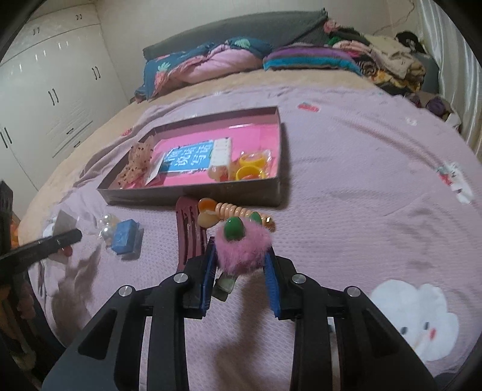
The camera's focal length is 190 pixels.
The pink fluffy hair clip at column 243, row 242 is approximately 3 centimetres in width.
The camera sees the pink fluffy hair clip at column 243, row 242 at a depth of 10 centimetres.
